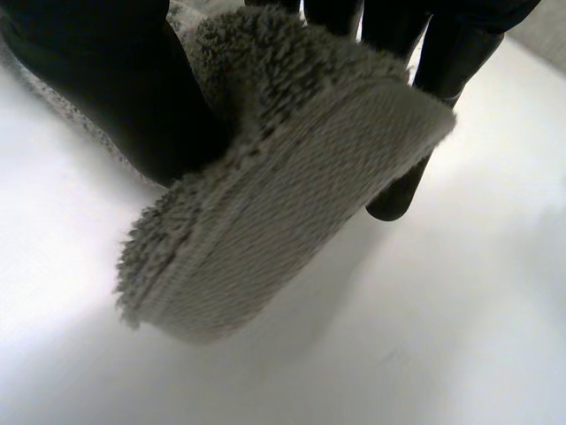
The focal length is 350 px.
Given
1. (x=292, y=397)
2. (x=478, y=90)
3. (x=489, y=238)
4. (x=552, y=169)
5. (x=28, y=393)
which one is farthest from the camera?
(x=478, y=90)

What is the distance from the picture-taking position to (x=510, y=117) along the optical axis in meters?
0.341

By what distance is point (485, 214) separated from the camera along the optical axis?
9.14 inches

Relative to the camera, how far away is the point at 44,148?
15.7cm

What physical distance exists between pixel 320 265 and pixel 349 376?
0.049 meters

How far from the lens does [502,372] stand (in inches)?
6.42

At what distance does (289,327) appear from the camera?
14.3 centimetres

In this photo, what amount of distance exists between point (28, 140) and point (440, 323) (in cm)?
21.1

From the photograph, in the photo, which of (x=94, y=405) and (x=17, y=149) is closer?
(x=94, y=405)

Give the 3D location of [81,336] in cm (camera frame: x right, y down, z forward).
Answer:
(-6.8, 4.3, 11.8)

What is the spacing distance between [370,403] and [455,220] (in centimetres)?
13.2

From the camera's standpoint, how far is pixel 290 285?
154mm

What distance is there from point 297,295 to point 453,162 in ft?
0.576

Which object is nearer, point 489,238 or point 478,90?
point 489,238

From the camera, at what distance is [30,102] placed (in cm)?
17.0

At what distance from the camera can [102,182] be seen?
156 millimetres

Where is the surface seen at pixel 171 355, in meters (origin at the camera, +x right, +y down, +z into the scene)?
(-0.039, 0.052, 0.123)

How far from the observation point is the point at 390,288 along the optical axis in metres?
0.171

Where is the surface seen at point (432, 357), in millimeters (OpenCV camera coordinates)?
(69, 66, 156)

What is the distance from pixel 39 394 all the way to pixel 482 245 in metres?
0.227

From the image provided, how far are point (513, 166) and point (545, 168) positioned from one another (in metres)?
0.042

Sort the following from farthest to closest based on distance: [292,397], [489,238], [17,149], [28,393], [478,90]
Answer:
[478,90] → [489,238] → [17,149] → [292,397] → [28,393]
